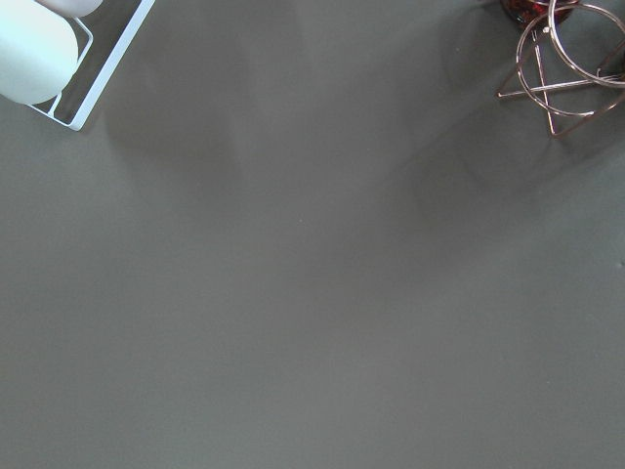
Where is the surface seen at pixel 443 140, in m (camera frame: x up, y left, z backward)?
(0.084, -0.113, -0.394)

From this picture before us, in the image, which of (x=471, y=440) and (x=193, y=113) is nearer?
(x=471, y=440)

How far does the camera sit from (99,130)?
16.66 inches

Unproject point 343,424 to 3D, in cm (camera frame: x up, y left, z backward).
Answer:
(-15.8, -2.6, -38.3)

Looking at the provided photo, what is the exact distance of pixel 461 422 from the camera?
0.38 meters

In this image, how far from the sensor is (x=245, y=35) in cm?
41.7

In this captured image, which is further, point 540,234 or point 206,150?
point 206,150

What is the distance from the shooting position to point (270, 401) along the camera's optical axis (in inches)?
15.36

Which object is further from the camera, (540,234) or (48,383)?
(48,383)

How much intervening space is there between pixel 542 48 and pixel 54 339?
0.51 metres

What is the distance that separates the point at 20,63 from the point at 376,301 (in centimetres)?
32.1

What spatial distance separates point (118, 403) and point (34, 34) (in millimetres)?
301

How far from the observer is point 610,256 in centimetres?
37.5

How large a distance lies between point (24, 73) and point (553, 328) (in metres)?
0.45

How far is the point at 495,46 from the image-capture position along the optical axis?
1.302 feet

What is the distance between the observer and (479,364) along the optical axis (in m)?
0.38

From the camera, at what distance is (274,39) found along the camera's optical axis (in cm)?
41.4

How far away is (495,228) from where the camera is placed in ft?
1.26

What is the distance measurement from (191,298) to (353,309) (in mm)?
143

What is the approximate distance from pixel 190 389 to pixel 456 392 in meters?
0.23

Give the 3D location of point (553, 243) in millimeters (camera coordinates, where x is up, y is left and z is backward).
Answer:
(-6, -201, -380)
